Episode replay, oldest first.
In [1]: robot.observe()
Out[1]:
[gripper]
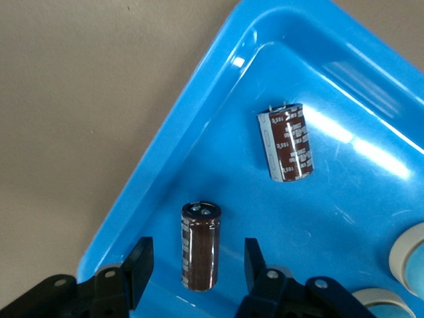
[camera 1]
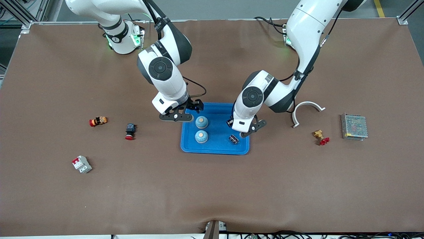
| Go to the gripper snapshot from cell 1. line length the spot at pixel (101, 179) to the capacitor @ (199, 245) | 9 cm |
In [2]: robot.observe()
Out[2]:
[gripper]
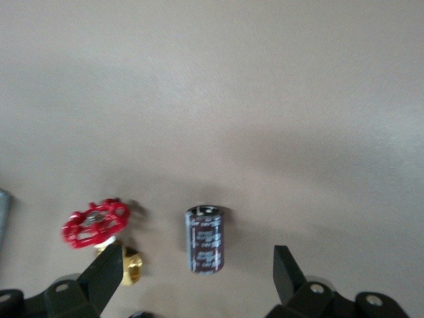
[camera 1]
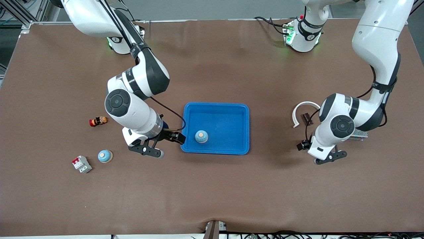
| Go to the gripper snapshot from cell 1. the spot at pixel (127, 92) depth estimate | 18 cm |
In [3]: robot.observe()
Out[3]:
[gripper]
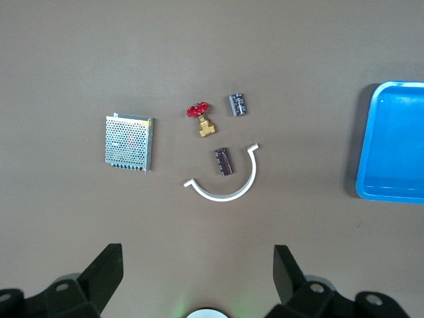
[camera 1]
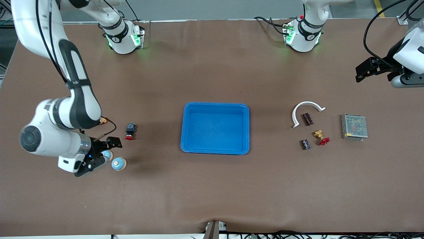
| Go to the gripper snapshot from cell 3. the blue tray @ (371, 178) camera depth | 60 cm |
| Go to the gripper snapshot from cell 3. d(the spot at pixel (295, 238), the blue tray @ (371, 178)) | 23 cm |
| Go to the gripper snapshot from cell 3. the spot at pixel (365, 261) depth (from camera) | 65 cm |
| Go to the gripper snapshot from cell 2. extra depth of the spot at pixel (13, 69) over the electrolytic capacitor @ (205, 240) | 3 cm |
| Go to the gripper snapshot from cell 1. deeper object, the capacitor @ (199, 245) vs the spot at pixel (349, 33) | the capacitor @ (199, 245) |
